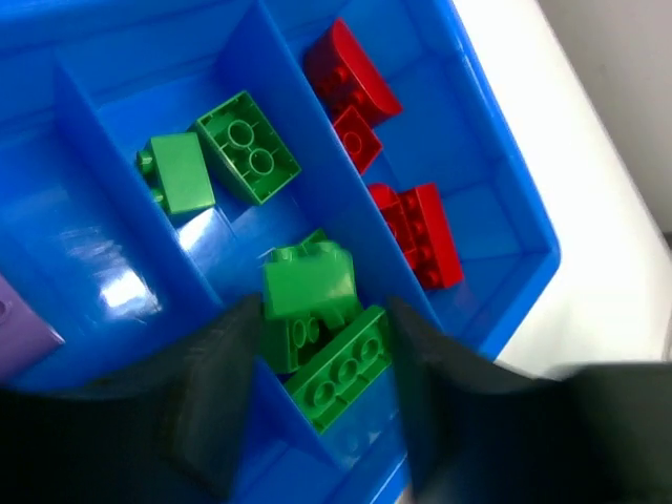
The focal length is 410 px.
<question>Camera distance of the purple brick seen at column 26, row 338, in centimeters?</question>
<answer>14.3 cm</answer>
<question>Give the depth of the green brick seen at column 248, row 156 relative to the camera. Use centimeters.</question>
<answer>19.4 cm</answer>
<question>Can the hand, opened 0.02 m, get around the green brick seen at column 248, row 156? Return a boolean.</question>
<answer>false</answer>
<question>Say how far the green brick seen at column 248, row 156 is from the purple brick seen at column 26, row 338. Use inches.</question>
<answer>4.5 in</answer>
